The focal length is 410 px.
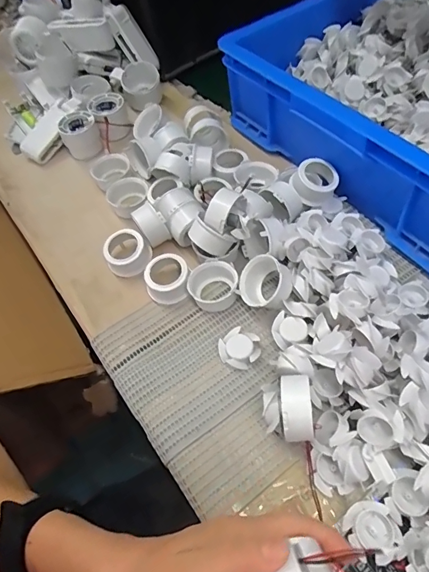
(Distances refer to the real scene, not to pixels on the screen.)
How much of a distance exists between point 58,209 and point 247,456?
1.321 ft

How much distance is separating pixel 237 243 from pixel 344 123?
0.16 meters

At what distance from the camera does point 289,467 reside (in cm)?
34.9

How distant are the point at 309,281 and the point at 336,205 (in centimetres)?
13.9

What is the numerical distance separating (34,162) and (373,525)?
61.3 cm

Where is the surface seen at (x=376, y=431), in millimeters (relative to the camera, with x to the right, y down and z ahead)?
(131, 118, 331)

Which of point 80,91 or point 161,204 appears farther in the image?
point 80,91

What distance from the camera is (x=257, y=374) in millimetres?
397

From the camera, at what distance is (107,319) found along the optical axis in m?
0.45

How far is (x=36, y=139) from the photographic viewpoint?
1.973 feet

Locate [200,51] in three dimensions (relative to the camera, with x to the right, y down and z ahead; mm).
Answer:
(-24, -402, 702)

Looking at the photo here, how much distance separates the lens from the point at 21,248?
1.00m

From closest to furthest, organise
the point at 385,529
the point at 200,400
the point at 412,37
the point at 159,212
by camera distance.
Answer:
1. the point at 385,529
2. the point at 200,400
3. the point at 159,212
4. the point at 412,37

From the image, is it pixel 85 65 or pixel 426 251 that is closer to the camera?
pixel 426 251

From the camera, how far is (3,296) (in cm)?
103.6

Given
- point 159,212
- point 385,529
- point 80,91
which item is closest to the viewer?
point 385,529

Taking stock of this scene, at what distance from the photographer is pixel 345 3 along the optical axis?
57.7 centimetres

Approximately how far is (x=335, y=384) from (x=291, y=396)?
0.266ft

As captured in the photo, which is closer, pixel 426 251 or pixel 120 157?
pixel 426 251

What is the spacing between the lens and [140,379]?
0.40 metres

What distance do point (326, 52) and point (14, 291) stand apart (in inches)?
35.01

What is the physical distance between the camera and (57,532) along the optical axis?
0.27m

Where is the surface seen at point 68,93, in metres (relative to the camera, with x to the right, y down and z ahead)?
(-0.226, -0.298, 0.633)
